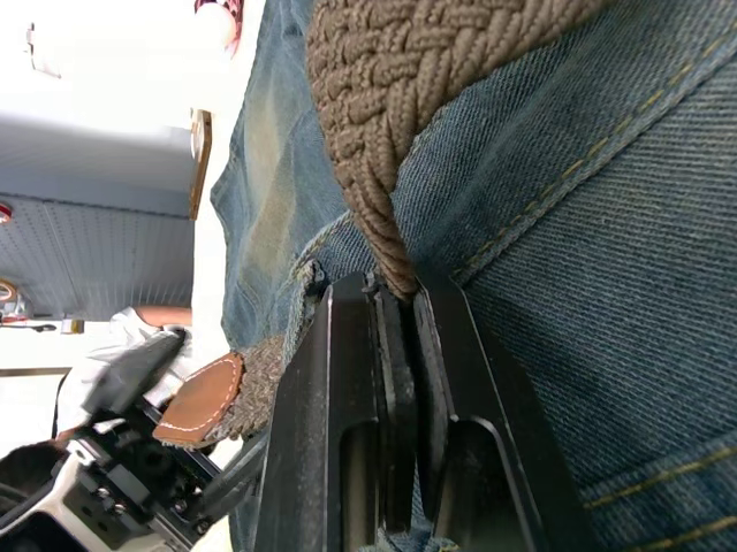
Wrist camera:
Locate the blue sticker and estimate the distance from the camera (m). I can't answer that: there isn't a blue sticker in the photo.
At which pixel can you see the braided strap, and how far away, in m? (387, 148), 0.072 meters
The surface at (418, 446) to the surface at (343, 303), how far? 0.025 meters
